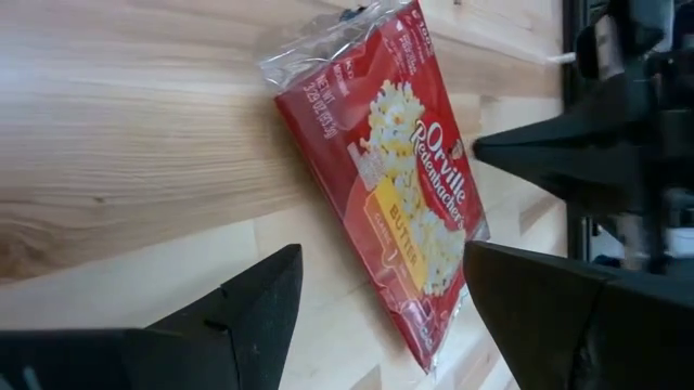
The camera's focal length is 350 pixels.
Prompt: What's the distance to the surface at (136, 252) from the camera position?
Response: 10.0 cm.

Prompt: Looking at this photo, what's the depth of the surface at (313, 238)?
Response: 16.0 cm.

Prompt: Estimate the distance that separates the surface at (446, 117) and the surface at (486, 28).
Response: 14.1 cm.

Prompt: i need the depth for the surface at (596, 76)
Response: 21.1 cm.

